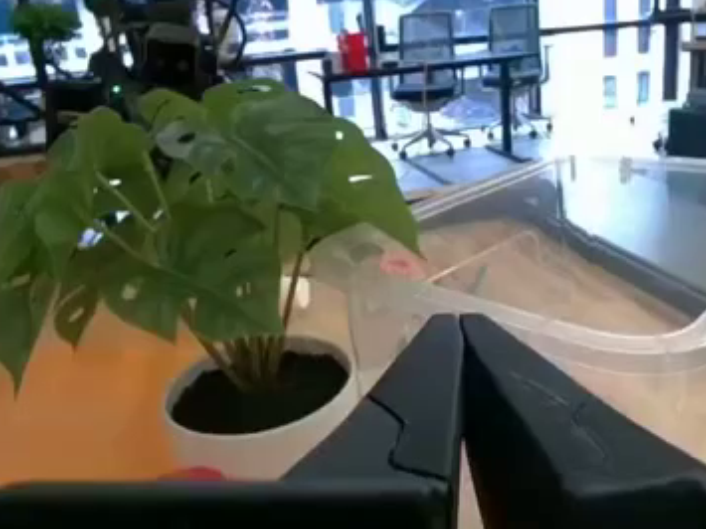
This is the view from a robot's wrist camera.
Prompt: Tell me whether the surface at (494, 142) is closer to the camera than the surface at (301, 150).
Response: no

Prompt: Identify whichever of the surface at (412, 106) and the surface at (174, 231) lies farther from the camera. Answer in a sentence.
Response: Of the surface at (412, 106) and the surface at (174, 231), the one sitting further away is the surface at (412, 106).

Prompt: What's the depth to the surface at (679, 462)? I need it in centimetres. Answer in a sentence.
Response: The estimated depth of the surface at (679, 462) from the camera is 5.9 cm.

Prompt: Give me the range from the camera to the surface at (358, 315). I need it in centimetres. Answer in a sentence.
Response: The estimated depth of the surface at (358, 315) from the camera is 30.0 cm.

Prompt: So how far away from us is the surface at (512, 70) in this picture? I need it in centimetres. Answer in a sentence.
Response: In camera coordinates, the surface at (512, 70) has a depth of 492.3 cm.

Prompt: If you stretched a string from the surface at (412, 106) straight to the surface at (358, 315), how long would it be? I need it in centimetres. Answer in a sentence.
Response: Measured point to point, the surface at (412, 106) and the surface at (358, 315) are 494.0 cm apart.

